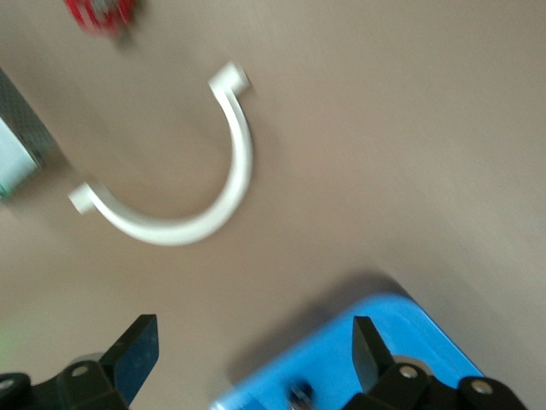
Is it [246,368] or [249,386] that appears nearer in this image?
[249,386]

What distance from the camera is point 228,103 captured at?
0.844 ft

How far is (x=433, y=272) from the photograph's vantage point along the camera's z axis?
11.88 inches

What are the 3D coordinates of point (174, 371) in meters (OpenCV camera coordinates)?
(-0.117, 0.188, 0.379)

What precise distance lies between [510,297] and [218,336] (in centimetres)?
28.7

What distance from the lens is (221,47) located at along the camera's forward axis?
0.269 meters

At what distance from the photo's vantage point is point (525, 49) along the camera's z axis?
241mm

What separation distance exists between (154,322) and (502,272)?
0.296 metres

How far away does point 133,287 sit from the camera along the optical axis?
35.2cm

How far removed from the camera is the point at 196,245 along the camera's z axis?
327 mm

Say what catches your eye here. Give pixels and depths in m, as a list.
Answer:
- white curved bracket [211, 220]: 0.290 m

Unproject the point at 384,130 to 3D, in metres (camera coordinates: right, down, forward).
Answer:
(0.089, -0.064, 0.271)

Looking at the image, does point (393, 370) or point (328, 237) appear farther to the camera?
point (328, 237)

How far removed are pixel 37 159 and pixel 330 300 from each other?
29.9cm

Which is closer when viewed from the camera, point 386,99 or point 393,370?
point 393,370

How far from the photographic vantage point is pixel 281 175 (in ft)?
0.965

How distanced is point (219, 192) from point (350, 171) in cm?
11.9

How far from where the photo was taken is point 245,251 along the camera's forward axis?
1.055 ft
